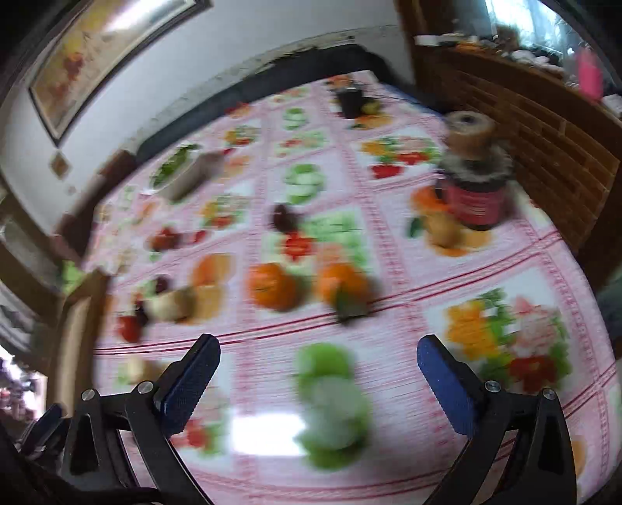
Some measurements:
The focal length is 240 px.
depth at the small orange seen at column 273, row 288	17.0cm
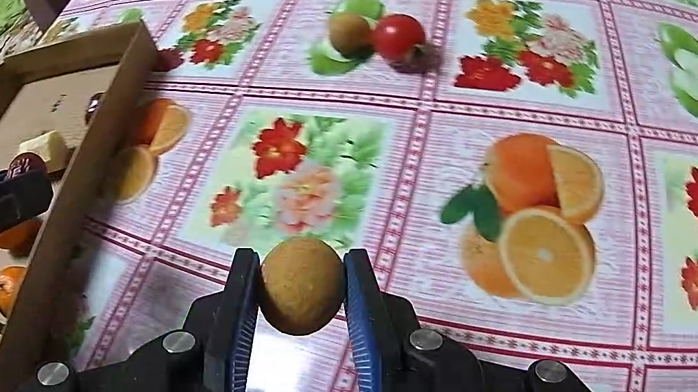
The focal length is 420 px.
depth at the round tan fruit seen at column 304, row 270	10.9cm
